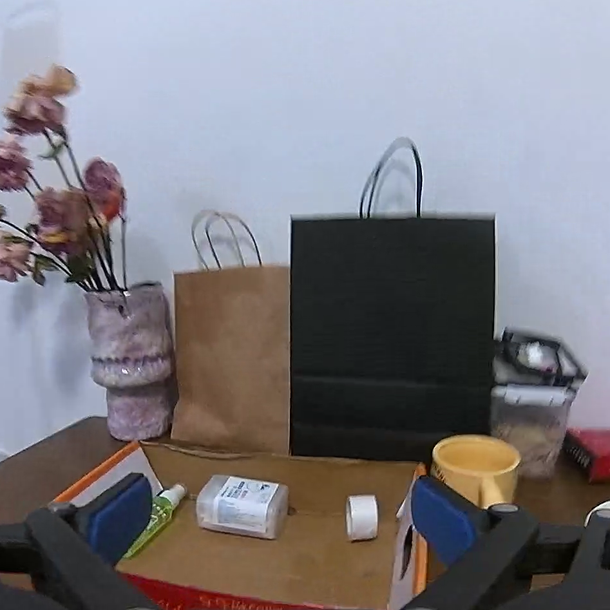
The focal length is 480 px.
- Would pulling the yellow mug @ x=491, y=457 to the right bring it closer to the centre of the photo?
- No.
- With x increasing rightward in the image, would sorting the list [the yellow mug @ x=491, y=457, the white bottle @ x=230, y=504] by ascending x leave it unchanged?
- No.
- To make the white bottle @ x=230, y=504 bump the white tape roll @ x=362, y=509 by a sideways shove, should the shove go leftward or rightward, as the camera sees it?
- Rightward.
